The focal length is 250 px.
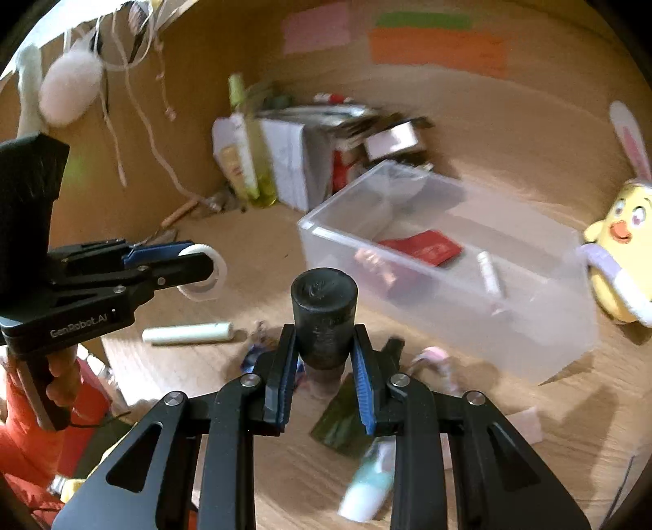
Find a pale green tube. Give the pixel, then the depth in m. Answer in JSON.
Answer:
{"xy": [188, 333], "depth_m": 0.214}

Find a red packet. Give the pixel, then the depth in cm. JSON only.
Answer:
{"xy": [424, 247], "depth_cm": 26.5}

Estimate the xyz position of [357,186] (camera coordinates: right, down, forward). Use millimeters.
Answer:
(38, -88, 251)

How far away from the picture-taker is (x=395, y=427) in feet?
0.211

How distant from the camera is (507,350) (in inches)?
5.85

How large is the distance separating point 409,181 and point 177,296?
31.7cm

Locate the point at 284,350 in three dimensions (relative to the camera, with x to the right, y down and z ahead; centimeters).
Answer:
(-1.5, 3.2, 9.8)

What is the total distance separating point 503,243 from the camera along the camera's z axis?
9.55 inches

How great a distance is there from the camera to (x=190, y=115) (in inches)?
13.60

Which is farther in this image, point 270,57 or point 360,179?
point 270,57

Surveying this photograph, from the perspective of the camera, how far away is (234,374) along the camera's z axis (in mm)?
195

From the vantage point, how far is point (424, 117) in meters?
0.282

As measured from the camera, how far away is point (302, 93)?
15.52 inches

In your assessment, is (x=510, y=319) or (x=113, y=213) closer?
(x=510, y=319)

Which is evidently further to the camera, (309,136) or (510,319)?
(309,136)

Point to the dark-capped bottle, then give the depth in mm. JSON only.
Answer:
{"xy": [324, 322], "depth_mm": 92}

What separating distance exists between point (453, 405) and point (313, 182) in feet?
1.055

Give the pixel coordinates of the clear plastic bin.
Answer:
(542, 355)

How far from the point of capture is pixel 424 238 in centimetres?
27.9

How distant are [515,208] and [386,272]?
180 mm

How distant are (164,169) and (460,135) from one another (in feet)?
1.594
